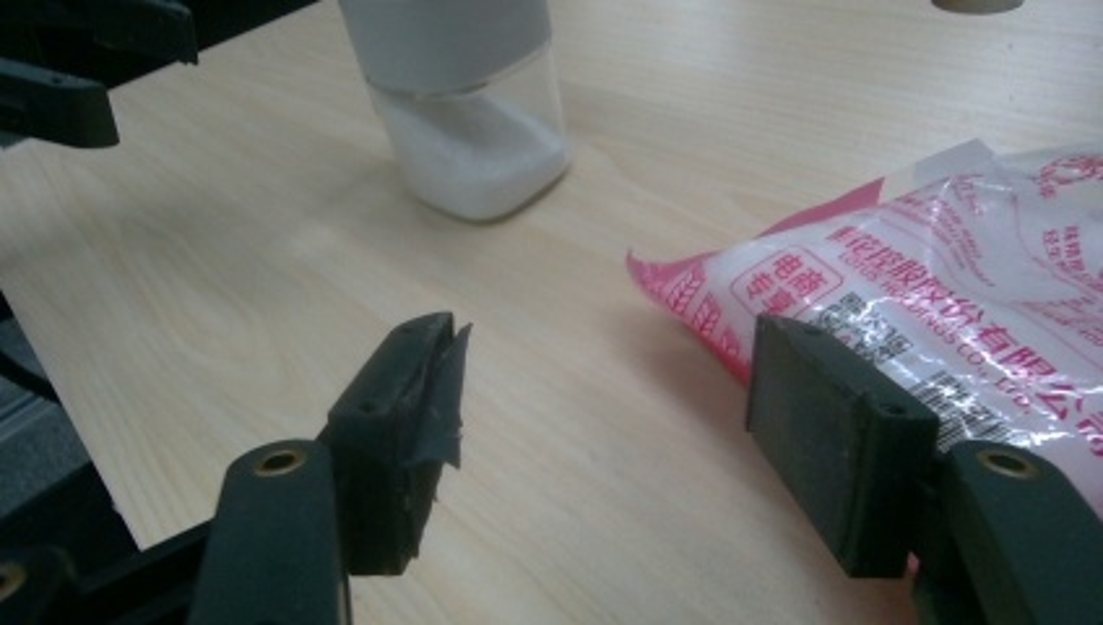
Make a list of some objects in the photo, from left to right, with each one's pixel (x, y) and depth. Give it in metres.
1. clear jar with white lid: [464, 92], 0.224 m
2. pink and white plastic bag: [971, 277], 0.144 m

